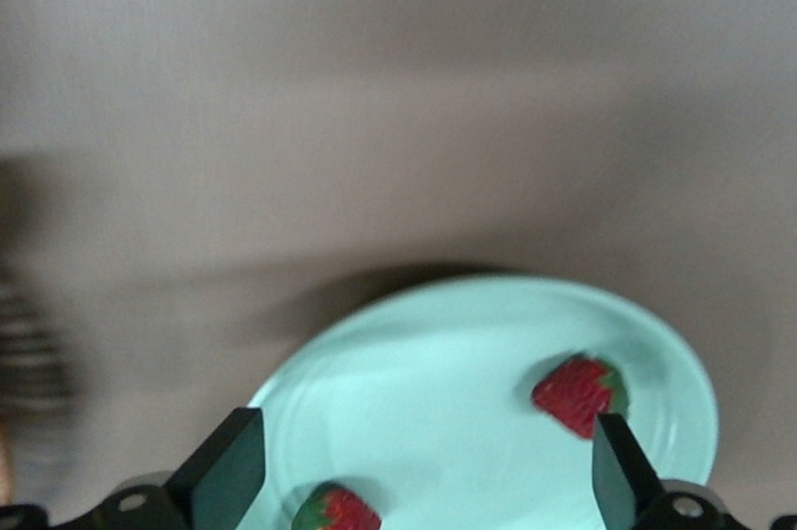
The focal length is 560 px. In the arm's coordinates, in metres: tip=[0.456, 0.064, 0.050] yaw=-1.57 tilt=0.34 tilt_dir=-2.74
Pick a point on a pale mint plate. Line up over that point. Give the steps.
Pale mint plate: pixel (401, 406)
Where the gripper would land: (418, 341)
Offset right in the image ≈ -0.008 m
Offset up in the image ≈ -0.032 m
Image right, in the arm's axes = (cos(yaw), sin(yaw)) = (cos(-1.57), sin(-1.57)) = (0.001, -1.000)
Image up, in the arm's axes = (-sin(yaw), cos(yaw)) = (1.000, 0.001)
Move = offset right * image right + offset up * image up = -0.008 * (0.001, -1.000) + (-0.032) * (1.000, 0.001) = (-0.032, 0.008) m
Target = tip + move = (0.456, 0.064) + (-0.032, 0.008) = (0.424, 0.072) m
Length of the move = sqrt((-0.032)^2 + 0.008^2) = 0.033 m
Lined up before the move (within 0.02 m)? 0.033 >= 0.02, so no
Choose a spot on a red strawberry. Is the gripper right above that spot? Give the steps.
Red strawberry: pixel (584, 386)
Where the gripper would land: (418, 341)
Offset right in the image ≈ 0.063 m
Offset up in the image ≈ -0.018 m
Image right, in the arm's axes = (cos(yaw), sin(yaw)) = (cos(-1.57), sin(-1.57)) = (0.001, -1.000)
Image up, in the arm's axes = (-sin(yaw), cos(yaw)) = (1.000, 0.001)
Move = offset right * image right + offset up * image up = 0.063 * (0.001, -1.000) + (-0.018) * (1.000, 0.001) = (-0.018, -0.063) m
Target = tip + move = (0.456, 0.064) + (-0.018, -0.063) = (0.438, 0.001) m
Length of the move = sqrt((-0.018)^2 + (-0.063)^2) = 0.066 m
Lined up (within 0.02 m)? 0.066 >= 0.02, so no
